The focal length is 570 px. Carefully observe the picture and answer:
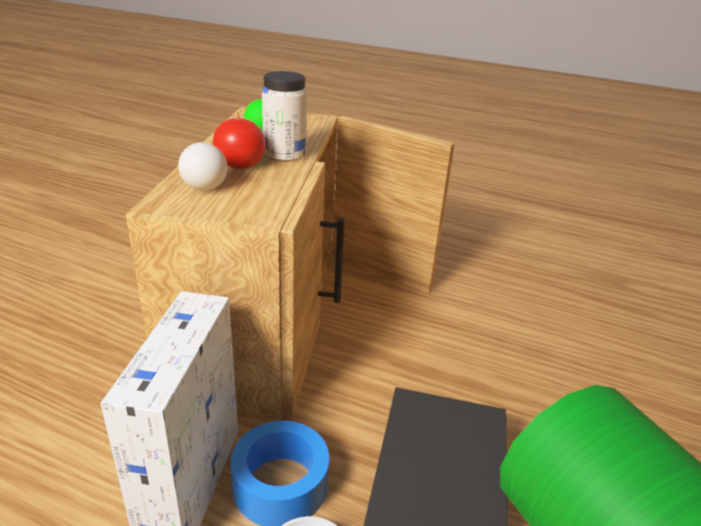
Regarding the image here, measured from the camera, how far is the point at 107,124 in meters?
1.73

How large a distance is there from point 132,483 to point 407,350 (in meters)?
0.47

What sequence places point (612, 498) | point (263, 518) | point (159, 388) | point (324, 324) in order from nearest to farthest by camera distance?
point (612, 498) < point (159, 388) < point (263, 518) < point (324, 324)

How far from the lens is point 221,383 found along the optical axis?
0.63 meters

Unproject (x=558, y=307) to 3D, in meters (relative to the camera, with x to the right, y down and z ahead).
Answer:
(0.375, 0.080, 1.020)

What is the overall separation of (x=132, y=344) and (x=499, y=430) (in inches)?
21.79

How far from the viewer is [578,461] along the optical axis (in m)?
0.27

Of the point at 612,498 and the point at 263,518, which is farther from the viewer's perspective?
the point at 263,518

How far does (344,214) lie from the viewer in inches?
41.63

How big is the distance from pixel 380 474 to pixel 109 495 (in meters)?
0.31

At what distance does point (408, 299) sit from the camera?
1015 millimetres

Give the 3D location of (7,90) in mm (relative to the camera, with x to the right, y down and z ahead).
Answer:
(-1203, -604, 1985)

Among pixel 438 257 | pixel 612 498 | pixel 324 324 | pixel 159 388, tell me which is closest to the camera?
pixel 612 498

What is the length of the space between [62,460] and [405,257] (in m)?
0.61

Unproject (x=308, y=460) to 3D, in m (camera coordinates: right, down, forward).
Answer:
(-0.051, 0.238, 0.681)

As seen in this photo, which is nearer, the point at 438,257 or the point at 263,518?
the point at 263,518

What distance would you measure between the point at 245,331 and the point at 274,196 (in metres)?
0.17

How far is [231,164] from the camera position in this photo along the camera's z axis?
732mm

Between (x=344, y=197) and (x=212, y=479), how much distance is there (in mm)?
559

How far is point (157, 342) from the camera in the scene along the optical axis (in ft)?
1.81

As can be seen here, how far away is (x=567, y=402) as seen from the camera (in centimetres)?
29.1

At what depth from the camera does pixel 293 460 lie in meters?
0.70
